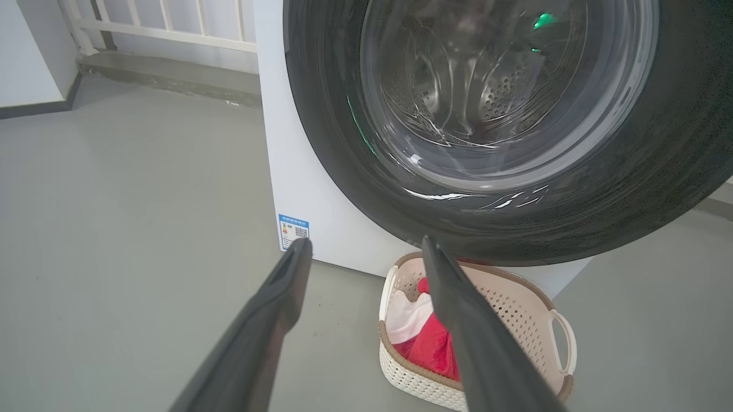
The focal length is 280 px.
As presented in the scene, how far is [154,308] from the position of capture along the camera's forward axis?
50.5cm

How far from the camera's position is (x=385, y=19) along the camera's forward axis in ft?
1.173

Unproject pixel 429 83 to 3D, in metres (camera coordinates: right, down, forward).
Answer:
(0.093, -0.204, 0.419)

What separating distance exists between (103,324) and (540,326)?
2.596 feet

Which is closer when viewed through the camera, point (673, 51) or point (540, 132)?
point (673, 51)

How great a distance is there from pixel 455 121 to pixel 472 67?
0.079m

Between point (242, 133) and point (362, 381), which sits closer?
point (362, 381)

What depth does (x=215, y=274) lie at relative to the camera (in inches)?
22.64

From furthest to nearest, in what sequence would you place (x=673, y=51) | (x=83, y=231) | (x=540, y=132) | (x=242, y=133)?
(x=242, y=133), (x=83, y=231), (x=540, y=132), (x=673, y=51)

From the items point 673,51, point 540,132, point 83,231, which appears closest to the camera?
point 673,51

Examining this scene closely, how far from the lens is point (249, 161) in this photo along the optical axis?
0.868 metres

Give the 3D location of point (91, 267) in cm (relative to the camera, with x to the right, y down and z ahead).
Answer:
(-54.8, 9.6, 53.4)

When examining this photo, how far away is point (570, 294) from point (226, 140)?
44.12 inches

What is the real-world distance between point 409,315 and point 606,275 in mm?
705

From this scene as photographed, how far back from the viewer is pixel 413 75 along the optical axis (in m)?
0.411

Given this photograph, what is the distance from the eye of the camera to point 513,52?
1.246 ft

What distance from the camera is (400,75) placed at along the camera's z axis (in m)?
0.407

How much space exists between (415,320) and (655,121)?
424mm

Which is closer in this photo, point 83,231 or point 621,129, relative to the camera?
point 621,129

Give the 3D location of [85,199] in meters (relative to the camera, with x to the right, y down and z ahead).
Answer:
(-0.682, -0.047, 0.650)

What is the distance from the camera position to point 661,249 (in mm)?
955

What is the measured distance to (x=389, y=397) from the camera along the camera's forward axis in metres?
0.476

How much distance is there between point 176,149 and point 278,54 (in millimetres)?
660
